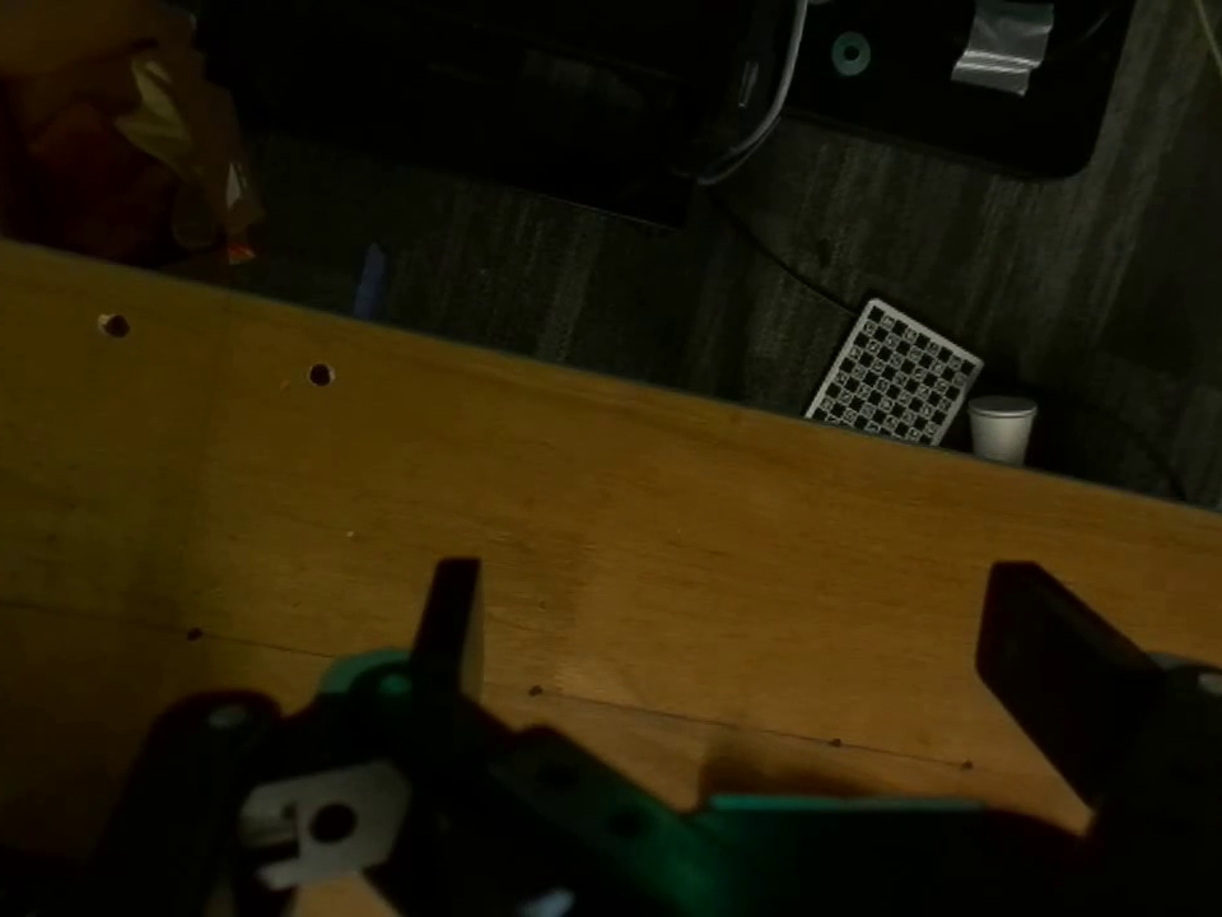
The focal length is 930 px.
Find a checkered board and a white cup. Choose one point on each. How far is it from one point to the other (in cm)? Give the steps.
Checkered board: pixel (898, 372), depth ≈ 140.7 cm
White cup: pixel (1001, 428), depth ≈ 135.5 cm
Offset across the image ≈ 15.6 cm
Depth offset = 140.7 − 135.5 = 5.2 cm
Straight-line distance = √(offset across the image² + depth offset²) = √(15.6² + 5.2²) = 16.4 cm
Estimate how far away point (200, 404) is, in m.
0.382
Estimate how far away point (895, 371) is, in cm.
140.7
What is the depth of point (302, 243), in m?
1.304
